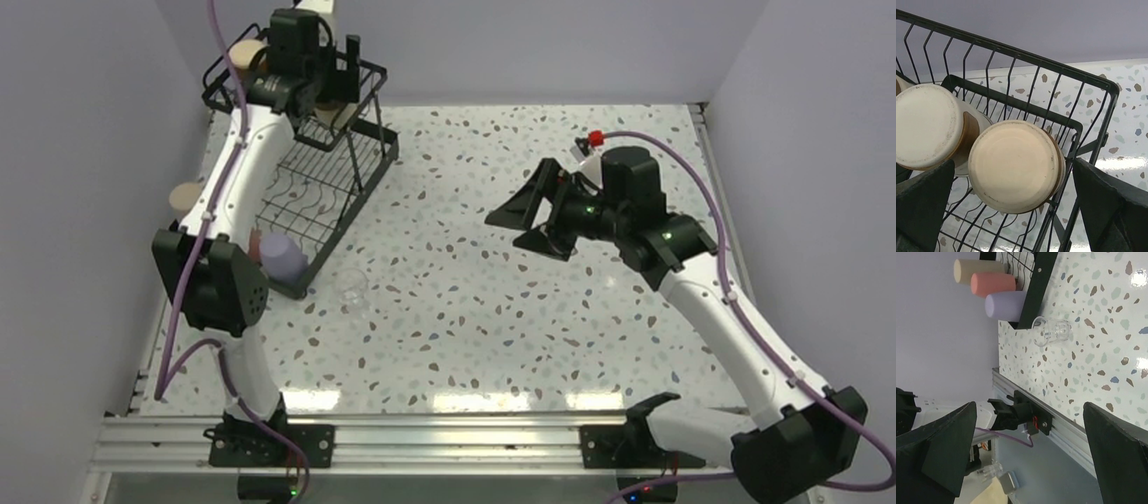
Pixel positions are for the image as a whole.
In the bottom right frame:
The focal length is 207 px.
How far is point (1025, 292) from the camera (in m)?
0.51
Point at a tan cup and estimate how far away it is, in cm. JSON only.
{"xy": [974, 269], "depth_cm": 56.0}
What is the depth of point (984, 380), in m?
0.86
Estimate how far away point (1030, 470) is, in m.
0.74
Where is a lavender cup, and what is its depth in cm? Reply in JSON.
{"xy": [1003, 304], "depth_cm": 47.1}
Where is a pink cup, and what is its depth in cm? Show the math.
Location: (993, 283)
Edge pixels: (970, 285), (1015, 285)
Size in pixels = 1015 - 970 = 45 px
Real size: about 12.0 cm
Depth = focal length * real size / size in pixels = 207 * 12.0 / 45 = 55.2 cm
